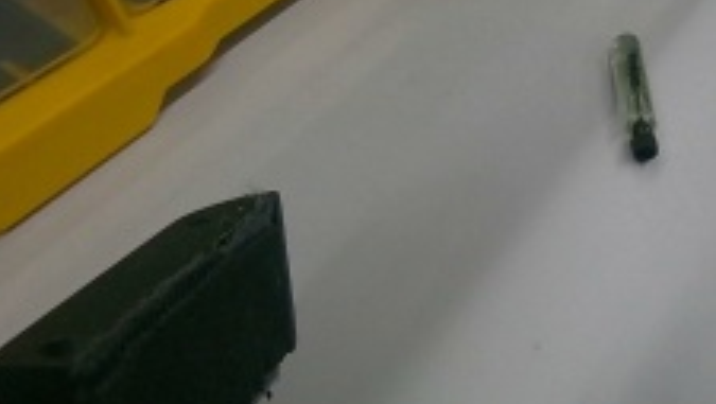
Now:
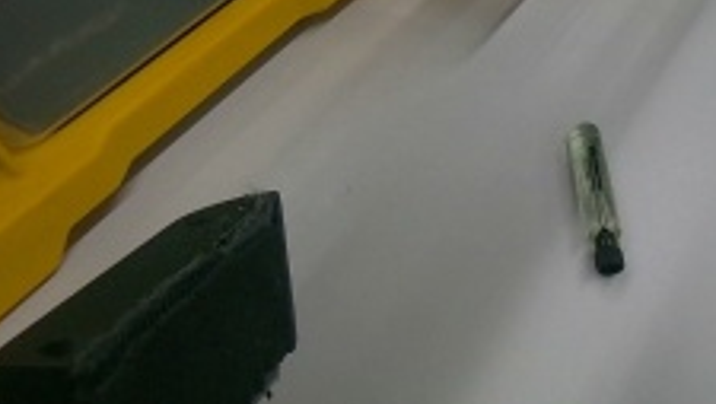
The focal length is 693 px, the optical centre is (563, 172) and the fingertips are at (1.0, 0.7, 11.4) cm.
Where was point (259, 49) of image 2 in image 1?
out of view
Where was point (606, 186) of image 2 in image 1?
[644, 85]
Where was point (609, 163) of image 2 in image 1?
[647, 68]
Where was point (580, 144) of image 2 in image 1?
[622, 52]
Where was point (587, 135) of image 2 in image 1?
[628, 44]
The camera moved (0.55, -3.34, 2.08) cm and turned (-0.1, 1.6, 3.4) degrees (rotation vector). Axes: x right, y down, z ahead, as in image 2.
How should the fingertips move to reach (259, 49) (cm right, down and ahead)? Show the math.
Match in image 1: out of view, so can't triangulate
Depth: about 23.2 cm
Right of the camera = (x - centre x) * depth / focal length = (259 - 563) * 23.2 / 693 = -10.2 cm
Down from the camera = (y - centre y) * depth / focal length = (49 - 172) * 23.2 / 693 = -4.1 cm
Offset = (right, down, depth) - fingertips = (-10.2, -4.1, 23.2) - (1.0, 0.7, 11.4) = (-11.2, -4.8, 11.8) cm
Would the fingertips close on that exact spot? no
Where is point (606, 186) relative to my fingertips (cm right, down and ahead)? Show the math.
Match in image 1: (644, 85)
Lens distortion: small
Corrected for the turn = (644, 85) rotated by (0.1, -1.6, -3.4) degrees = (619, 80)
Shift in y = 80 - 186 = -106 px
Pixels from centre = 80 - 172 = -92 px
Depth = (focal length * move down - pixels from centre * move ahead) / shift = (693 * (-3.34) - (-92) * 2.08) / (-106) = (-2314.62 - (-191.36)) / (-106) = -2123.26 / (-106) = 20.0 cm
Right of the camera = (x - centre x) * depth / focal length = (606 - 563) * 20.0 / 693 = 1.2 cm
Down from the camera = (y - centre y) * depth / focal length = (186 - 172) * 20.0 / 693 = 0.4 cm
Offset = (right, down, depth) - fingertips = (1.2, 0.4, 20.0) - (1.0, 0.7, 11.4) = (0.2, -0.3, 8.6) cm
Would the fingertips close on that exact spot? no
